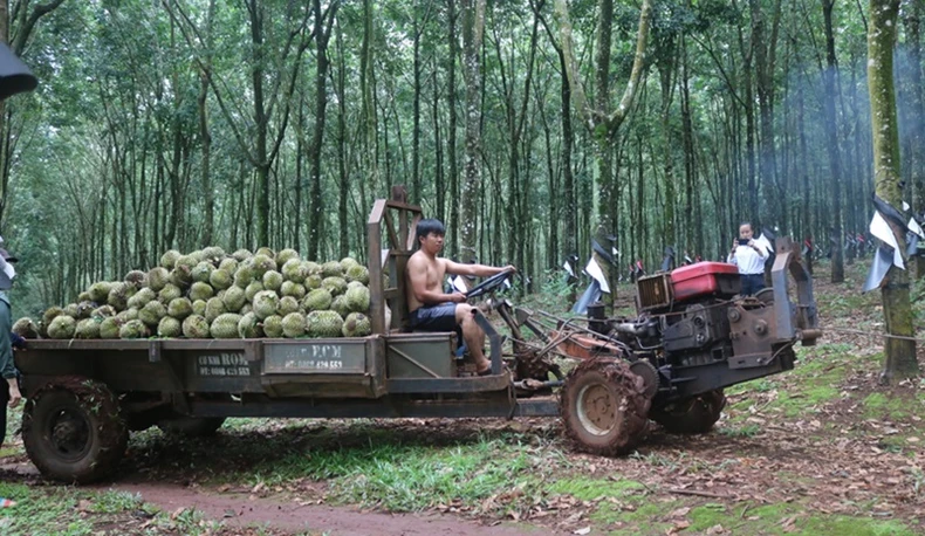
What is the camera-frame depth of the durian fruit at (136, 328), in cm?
628.9
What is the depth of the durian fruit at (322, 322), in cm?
582.0
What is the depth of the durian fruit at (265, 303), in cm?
598.4
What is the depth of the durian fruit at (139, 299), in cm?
647.7
